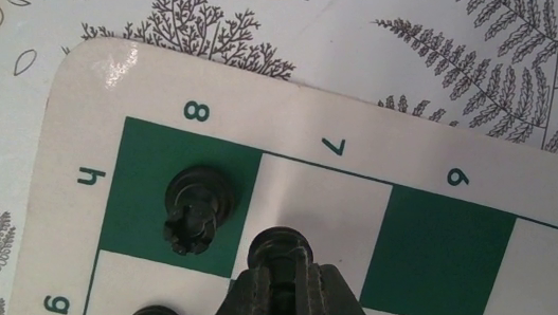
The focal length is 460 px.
Give me the direct distance from the surface at (x=499, y=224) to the surface at (x=257, y=167). Measure in inches. No need to be exact.

Approx. 3 inches.

Give me the direct distance from the surface at (x=86, y=200) to the surface at (x=287, y=241). Measure in inches. No need to be exact.

Approx. 2 inches.

Give me the direct distance from the surface at (x=226, y=222) to the surface at (x=250, y=137). Measure in inches. No need to be exact.

Approx. 1 inch.

Estimate the distance from the camera to the surface at (x=257, y=167). Measure in inches. No need to be exact.

Approx. 5 inches.

camera to the surface at (x=287, y=241) distance pls
Measure in inches. No need to be exact.

Approx. 4 inches.

